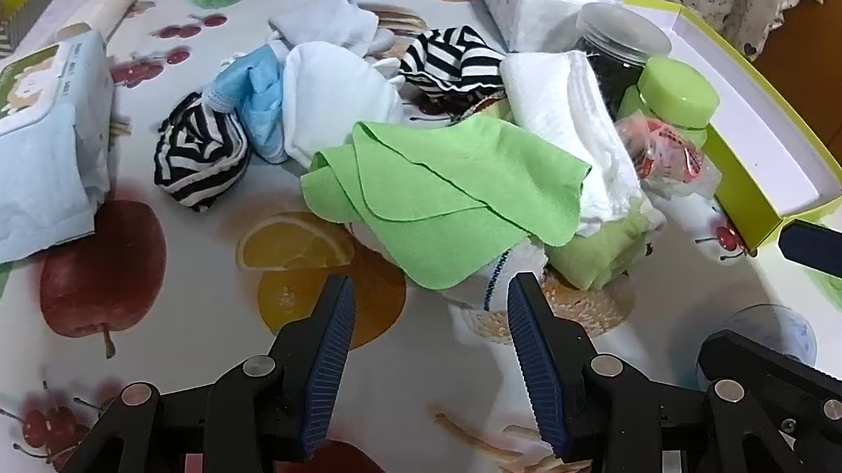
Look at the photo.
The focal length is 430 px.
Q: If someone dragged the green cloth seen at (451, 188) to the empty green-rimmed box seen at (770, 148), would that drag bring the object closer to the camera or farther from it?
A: Farther.
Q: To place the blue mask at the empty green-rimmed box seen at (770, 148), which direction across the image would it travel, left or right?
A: Right.
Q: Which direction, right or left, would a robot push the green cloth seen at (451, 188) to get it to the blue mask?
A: Left.
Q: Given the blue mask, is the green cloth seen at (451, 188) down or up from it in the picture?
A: Down.
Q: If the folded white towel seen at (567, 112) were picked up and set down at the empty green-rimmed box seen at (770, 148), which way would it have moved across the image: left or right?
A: Right.
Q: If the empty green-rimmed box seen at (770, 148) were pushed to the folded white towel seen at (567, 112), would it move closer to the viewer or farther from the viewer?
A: Closer.
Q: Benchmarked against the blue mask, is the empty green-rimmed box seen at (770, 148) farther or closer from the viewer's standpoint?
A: Farther.
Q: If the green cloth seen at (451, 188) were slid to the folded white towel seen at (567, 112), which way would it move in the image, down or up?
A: Up.
